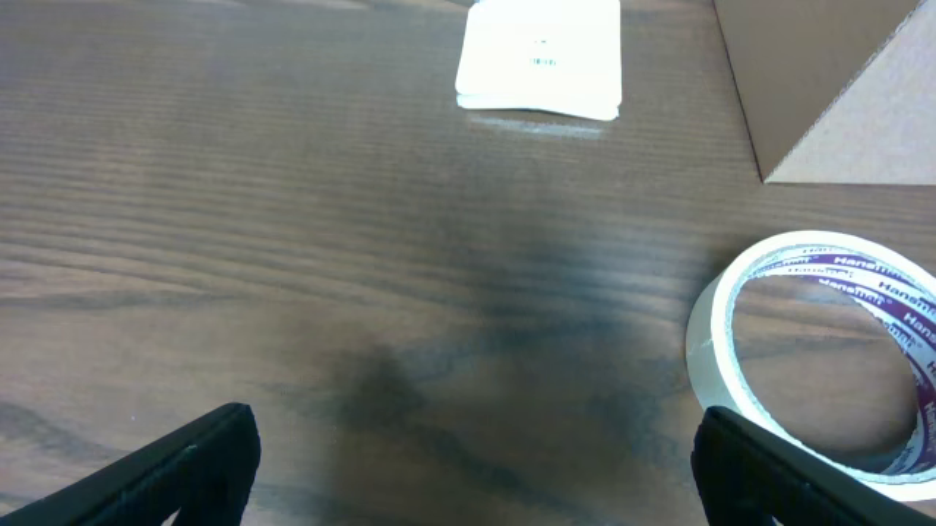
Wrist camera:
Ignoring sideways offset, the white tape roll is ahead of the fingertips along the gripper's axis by 9 cm.
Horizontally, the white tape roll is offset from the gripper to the right.
